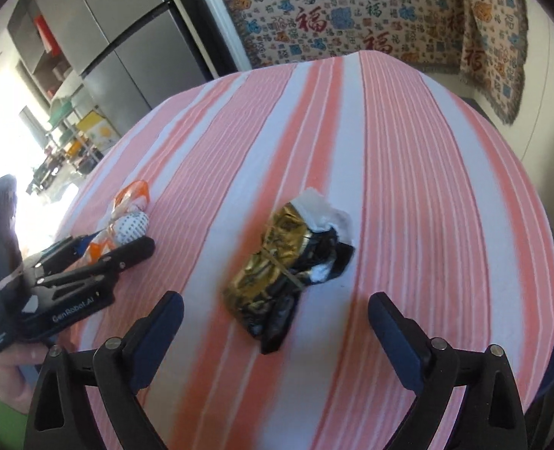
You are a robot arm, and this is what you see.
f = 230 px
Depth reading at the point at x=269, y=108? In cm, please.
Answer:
26.2 cm
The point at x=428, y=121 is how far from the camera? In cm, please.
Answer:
17.1 cm
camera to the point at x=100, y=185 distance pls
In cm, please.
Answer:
31.0 cm
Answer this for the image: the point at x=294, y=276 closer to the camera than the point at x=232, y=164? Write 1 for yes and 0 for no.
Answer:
1
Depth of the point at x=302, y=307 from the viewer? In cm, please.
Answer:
12.5 cm
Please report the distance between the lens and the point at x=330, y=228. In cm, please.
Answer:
11.9 cm
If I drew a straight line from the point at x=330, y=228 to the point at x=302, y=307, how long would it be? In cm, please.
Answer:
4.7 cm
